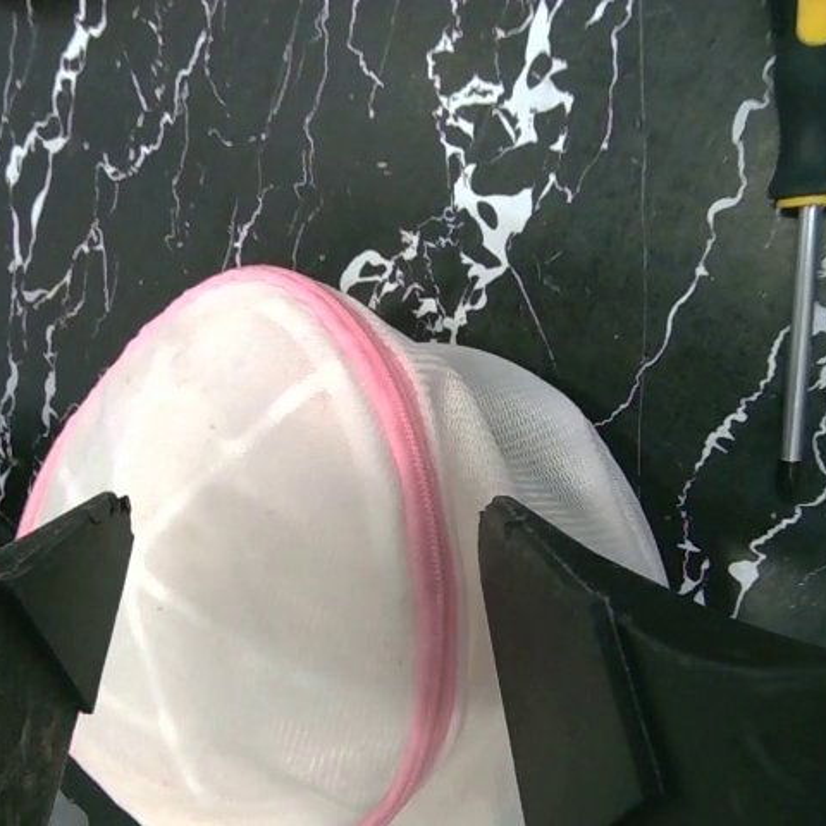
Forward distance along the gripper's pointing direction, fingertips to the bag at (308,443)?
about 0.6 inches
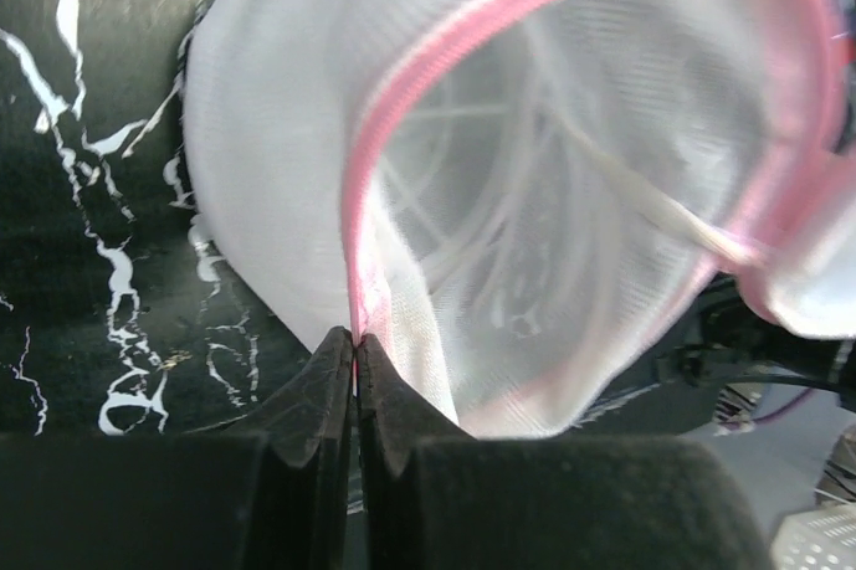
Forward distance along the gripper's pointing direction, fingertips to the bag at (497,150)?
about 3.9 inches
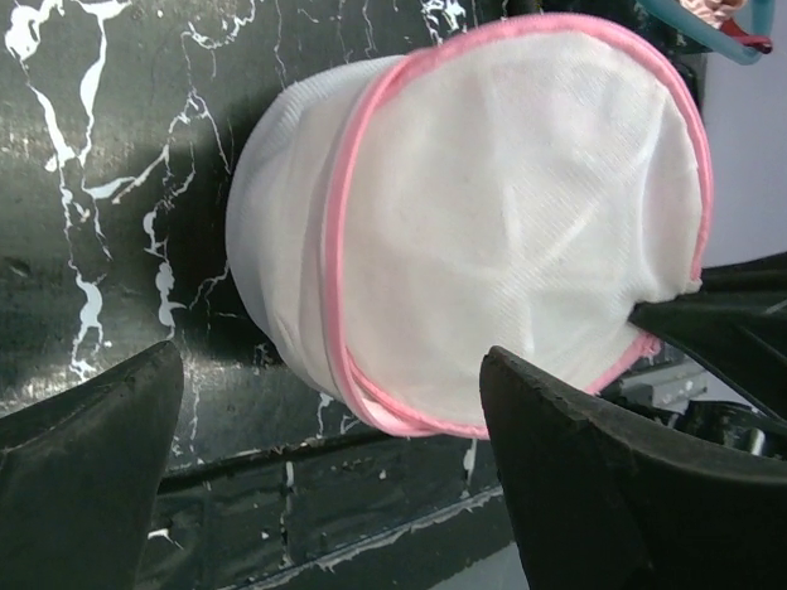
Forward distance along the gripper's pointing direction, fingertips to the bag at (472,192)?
about 2.2 inches
